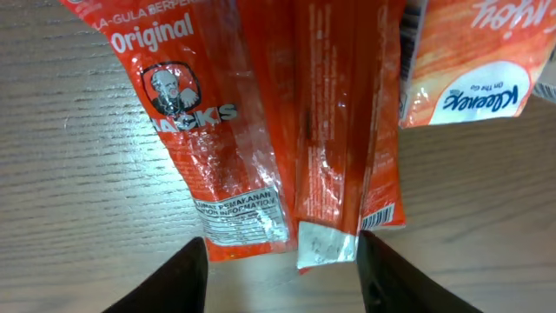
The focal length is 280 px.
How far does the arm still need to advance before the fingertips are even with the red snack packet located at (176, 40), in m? Roughly 0.017 m.
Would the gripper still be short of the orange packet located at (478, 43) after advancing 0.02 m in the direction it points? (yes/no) Yes.
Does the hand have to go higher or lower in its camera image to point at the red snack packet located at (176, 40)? Up.
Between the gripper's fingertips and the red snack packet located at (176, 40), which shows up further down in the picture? The gripper's fingertips.
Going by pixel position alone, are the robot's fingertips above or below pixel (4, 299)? Above.
